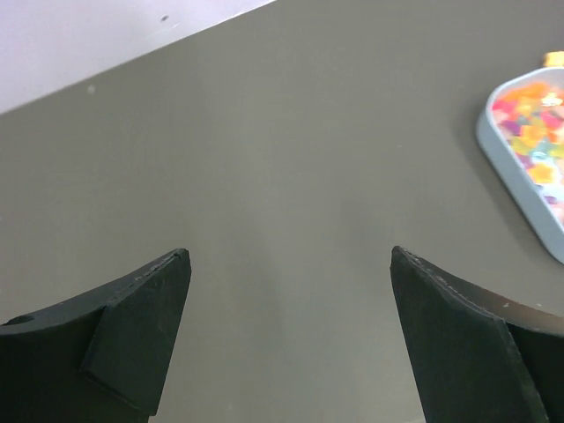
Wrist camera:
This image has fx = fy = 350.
* **point 189,289 depth value:** 36.8 centimetres
* **point 324,218 depth value:** 36.5 centimetres
* **point 155,309 depth value:** 11.3 centimetres
* **point 240,263 depth value:** 36.7 centimetres
* **point 359,392 depth value:** 30.8 centimetres
* **point 136,403 depth value:** 9.9 centimetres
* **distance from camera to point 459,56:** 39.4 centimetres
